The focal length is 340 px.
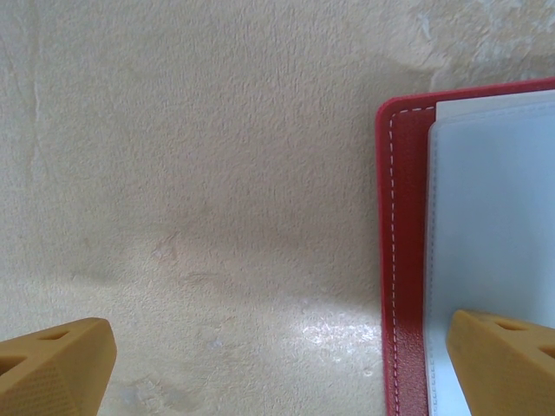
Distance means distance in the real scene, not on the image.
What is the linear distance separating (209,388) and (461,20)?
133mm

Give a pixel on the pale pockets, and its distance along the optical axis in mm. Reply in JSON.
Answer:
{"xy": [494, 217], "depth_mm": 86}

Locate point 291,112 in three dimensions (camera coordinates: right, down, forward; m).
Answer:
(0.005, -0.025, 0.091)

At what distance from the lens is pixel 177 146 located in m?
0.099

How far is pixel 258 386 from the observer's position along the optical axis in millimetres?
114

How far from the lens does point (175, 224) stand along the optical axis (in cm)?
10.5

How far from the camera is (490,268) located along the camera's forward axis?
3.54 inches

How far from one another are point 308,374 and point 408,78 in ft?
0.306

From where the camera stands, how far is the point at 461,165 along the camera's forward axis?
8.4 centimetres

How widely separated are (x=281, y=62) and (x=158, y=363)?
4.21 inches

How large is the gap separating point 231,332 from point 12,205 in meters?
0.086

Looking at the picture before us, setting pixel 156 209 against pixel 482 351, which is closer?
pixel 482 351

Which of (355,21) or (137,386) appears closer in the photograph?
(355,21)

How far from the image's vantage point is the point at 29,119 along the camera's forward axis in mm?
105

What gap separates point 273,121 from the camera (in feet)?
0.304

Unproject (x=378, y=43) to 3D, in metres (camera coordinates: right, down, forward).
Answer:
(0.026, -0.040, 0.084)

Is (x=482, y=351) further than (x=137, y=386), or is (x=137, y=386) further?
(x=137, y=386)

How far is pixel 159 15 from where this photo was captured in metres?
0.091
